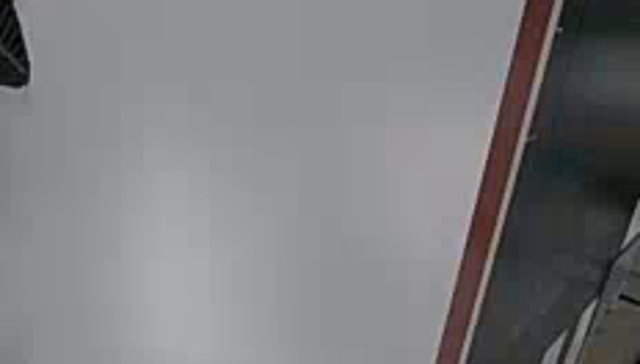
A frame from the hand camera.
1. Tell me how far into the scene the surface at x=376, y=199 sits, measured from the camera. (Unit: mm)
About 445 mm
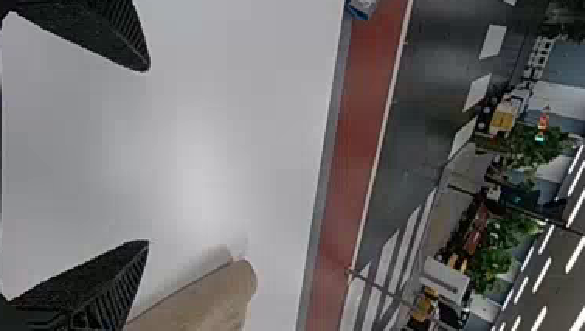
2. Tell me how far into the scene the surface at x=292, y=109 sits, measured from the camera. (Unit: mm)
About 475 mm
